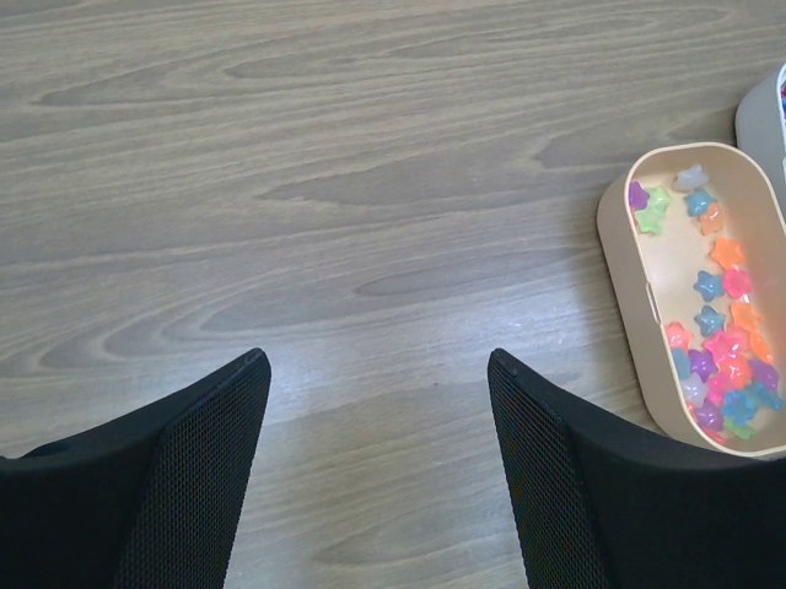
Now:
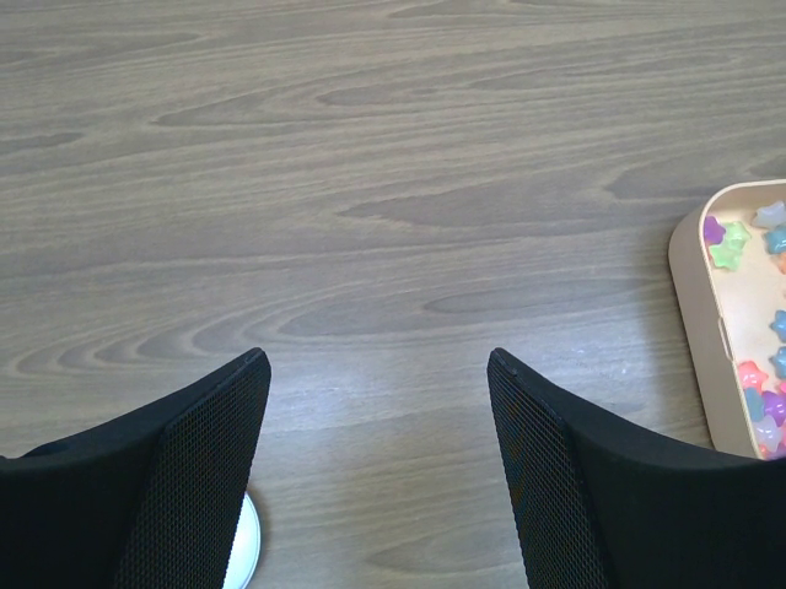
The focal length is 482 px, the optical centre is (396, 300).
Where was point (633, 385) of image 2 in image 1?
[569, 355]
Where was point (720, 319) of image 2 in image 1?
[647, 284]
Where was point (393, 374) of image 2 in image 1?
[328, 364]
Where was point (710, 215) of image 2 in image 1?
[634, 180]
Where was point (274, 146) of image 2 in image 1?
[181, 126]
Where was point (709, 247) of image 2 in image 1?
[634, 212]
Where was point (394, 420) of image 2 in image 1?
[333, 411]
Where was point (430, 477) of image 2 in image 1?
[374, 467]
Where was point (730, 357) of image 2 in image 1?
[658, 321]
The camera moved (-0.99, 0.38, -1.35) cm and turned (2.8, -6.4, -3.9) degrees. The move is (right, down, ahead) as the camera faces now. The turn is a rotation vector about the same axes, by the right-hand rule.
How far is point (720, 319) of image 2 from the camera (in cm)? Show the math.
Same point in image 1: (647, 284)
Lens distortion: small
With the camera's turn undone = (647, 284) rotated by (-2.8, 6.4, 3.9) degrees = (720, 327)
Parallax in y = 327 - 319 = 8 px, too small to triangulate
Depth ~ 27.4 cm
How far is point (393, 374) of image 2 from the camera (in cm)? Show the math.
Same point in image 1: (328, 364)
Lens distortion: small
With the camera's turn undone = (328, 364) rotated by (-2.8, 6.4, 3.9) degrees = (377, 384)
Parallax in x = 377 - 393 = -16 px
Pixels from centre = 377 - 396 = -19 px
Depth = (focal length * move right - pixels from centre * move ahead) / parallax = (482 * (-0.99) - (-19) * (-1.35)) / (-16) = (-477.18 - 25.65) / (-16) = -502.83 / (-16) = 31.4 cm
